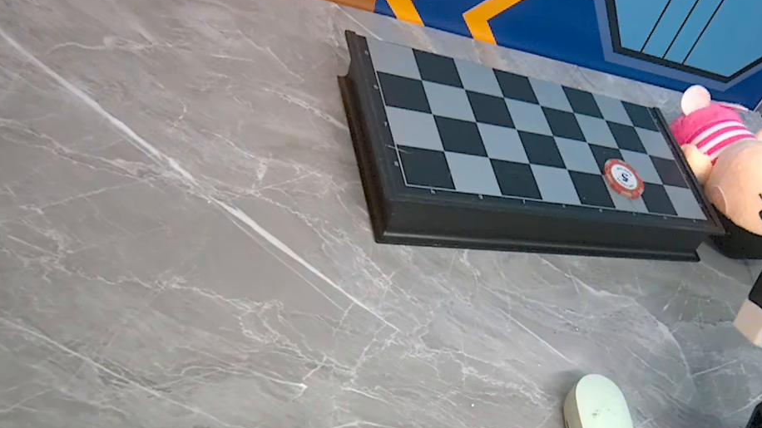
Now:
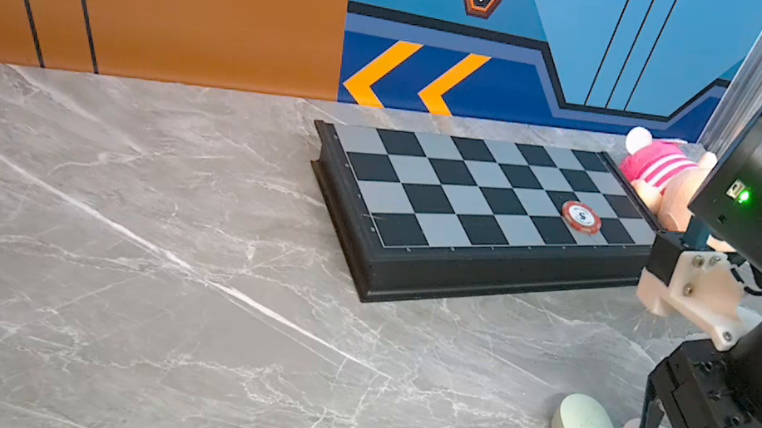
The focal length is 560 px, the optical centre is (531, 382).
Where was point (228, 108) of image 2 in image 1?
[253, 4]
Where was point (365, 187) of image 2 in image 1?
[393, 114]
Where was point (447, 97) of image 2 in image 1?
[494, 23]
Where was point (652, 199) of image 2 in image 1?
[701, 168]
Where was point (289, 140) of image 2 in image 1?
[316, 49]
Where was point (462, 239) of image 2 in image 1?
[493, 187]
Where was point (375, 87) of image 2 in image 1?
[417, 1]
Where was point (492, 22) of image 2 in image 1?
out of view
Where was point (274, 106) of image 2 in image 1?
[304, 9]
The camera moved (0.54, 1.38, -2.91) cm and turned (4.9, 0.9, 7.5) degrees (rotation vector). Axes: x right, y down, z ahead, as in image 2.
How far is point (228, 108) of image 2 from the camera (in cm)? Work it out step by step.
Same point in image 1: (253, 4)
Lens distortion: small, but non-square pixels can throw off triangulation
Depth ≈ 48.9 cm
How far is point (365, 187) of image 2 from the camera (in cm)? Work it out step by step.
Same point in image 1: (393, 114)
Lens distortion: small, but non-square pixels can throw off triangulation
Depth ≈ 43.6 cm
